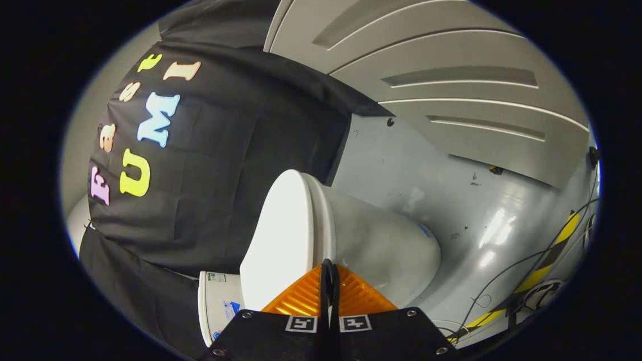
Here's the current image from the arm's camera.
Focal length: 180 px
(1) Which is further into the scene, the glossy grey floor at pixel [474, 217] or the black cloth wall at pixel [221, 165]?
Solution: black cloth wall
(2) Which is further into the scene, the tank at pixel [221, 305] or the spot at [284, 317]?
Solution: tank at pixel [221, 305]
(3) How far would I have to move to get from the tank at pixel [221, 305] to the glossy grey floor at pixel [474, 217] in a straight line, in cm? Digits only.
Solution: 73.4
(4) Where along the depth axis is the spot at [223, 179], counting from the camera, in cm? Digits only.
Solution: 94.8
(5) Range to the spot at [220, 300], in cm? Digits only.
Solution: 34.4
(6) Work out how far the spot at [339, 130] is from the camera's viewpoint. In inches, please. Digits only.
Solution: 44.8
